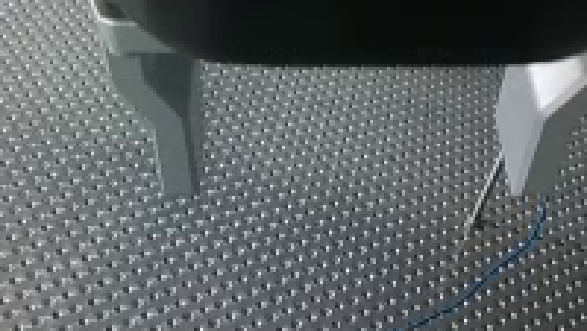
Let me check the distance from the point at [450, 291] to the point at [233, 317]. (Unit: inches)
7.4 inches
does the point at [233, 317] sit closer to the lens than the point at [121, 165] does
yep
What depth would a depth sensor at the camera report for the point at [139, 311] (inches)?
25.9 inches
Depth to the point at [344, 247], please. (Unit: inches)
29.8 inches
Which object, the point at [450, 291] or the point at [271, 92], has more distance to the camera?
the point at [271, 92]
How much is the distance from the point at [139, 311] to the point at [271, 92] (inches)?
12.9 inches
